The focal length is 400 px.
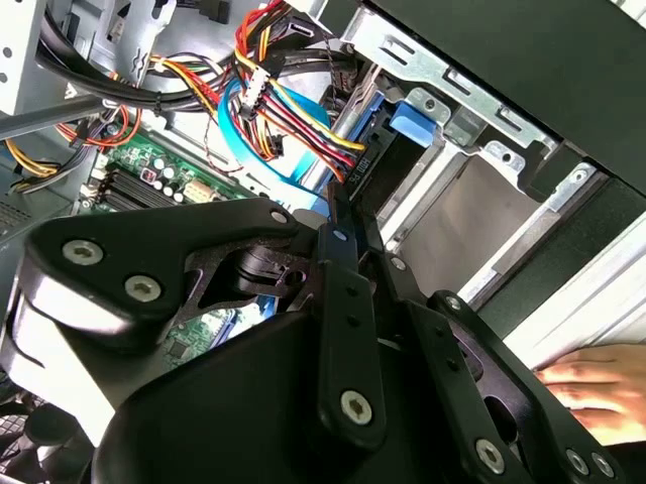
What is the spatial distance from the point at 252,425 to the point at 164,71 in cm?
28.2

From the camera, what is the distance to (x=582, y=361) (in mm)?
359

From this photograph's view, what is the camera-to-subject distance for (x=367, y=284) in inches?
3.89

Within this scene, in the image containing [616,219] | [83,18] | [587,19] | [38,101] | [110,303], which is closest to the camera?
[110,303]

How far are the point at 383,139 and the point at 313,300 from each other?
87 mm

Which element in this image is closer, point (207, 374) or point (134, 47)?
point (207, 374)

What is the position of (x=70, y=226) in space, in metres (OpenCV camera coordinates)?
(-0.046, -0.003, 0.073)

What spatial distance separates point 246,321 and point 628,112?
325 millimetres

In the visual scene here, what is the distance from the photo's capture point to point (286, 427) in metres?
0.064

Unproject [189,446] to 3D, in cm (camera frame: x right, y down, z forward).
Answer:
(-1.8, 2.9, 5.5)

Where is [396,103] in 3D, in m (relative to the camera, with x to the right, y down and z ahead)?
(0.028, -0.052, 0.151)

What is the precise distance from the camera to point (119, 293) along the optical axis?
2.60 inches

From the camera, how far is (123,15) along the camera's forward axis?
234mm

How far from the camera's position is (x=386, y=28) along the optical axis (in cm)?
12.6

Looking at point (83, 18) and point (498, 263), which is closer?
point (498, 263)

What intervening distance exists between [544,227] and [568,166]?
0.024 meters

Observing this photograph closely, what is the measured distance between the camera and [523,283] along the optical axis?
0.157 meters

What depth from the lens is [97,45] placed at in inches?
9.40

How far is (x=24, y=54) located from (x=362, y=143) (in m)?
0.129

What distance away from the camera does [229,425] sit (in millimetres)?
61

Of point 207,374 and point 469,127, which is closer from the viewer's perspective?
point 207,374

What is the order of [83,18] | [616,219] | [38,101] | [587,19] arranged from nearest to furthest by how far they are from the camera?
[587,19] → [616,219] → [38,101] → [83,18]
